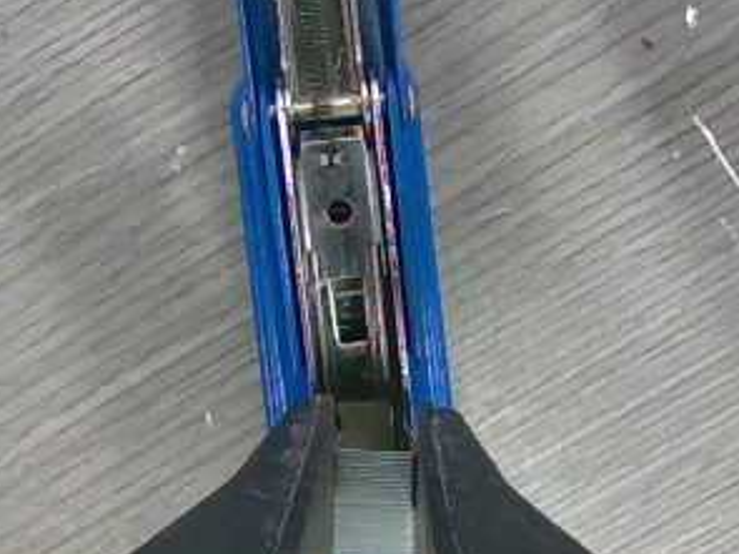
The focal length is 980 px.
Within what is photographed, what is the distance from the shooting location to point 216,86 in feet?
0.565

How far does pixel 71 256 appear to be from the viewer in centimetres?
17.6

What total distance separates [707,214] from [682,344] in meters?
0.025

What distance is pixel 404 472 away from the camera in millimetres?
151

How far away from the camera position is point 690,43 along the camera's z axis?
0.576ft

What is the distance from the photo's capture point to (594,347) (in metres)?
0.185

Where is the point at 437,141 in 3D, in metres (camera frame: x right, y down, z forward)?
(0.012, -0.024, 0.176)

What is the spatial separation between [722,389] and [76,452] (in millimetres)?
124

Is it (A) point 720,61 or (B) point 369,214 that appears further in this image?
(A) point 720,61

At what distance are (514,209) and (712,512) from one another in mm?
74

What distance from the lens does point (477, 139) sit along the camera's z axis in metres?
0.176

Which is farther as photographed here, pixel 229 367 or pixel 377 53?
pixel 229 367

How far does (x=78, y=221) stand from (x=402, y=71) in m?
0.065

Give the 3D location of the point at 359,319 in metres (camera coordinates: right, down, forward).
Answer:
(-0.001, 0.007, 0.152)

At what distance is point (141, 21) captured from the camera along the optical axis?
0.169m

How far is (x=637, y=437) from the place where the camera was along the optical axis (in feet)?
0.621

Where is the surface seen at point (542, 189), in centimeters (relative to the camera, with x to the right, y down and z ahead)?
(3.1, -1.6, 17.9)

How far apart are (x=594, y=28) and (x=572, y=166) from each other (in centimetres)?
2.4

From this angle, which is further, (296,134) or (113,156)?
(113,156)

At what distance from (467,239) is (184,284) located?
52 millimetres

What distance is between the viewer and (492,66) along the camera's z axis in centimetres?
17.4
